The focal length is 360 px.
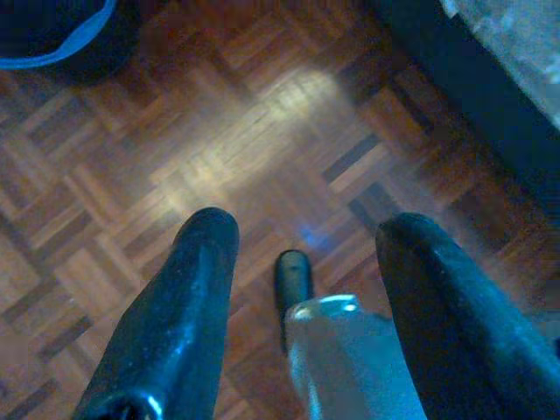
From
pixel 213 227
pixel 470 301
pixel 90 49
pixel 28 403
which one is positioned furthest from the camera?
pixel 28 403

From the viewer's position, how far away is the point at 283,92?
66.4 cm

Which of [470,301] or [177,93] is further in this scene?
[177,93]

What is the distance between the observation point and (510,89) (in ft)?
1.605

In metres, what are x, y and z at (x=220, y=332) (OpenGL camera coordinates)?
(-0.013, -0.025, -0.071)

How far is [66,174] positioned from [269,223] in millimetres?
398

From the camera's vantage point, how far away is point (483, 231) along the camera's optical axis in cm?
65.8

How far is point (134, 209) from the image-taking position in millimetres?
662

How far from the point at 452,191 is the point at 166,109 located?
0.561m

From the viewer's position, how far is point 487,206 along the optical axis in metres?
0.660

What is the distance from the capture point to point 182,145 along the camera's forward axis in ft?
2.176

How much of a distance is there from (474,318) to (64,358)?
0.785m

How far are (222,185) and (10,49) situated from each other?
356 millimetres

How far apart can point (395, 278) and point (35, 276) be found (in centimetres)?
76.2

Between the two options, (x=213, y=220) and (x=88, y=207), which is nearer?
(x=213, y=220)

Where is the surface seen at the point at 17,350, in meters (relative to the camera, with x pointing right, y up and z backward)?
(-0.497, -0.260, -0.655)

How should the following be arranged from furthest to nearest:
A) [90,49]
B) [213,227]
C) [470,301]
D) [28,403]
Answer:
1. [28,403]
2. [90,49]
3. [213,227]
4. [470,301]

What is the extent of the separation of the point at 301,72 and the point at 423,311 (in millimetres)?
656

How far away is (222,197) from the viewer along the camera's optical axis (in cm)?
66.2

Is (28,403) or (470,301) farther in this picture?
(28,403)

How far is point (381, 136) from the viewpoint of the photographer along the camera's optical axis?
2.178 ft

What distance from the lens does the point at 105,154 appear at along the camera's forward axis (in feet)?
2.180

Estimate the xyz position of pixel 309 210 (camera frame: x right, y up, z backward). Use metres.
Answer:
(0.049, 0.002, -0.664)
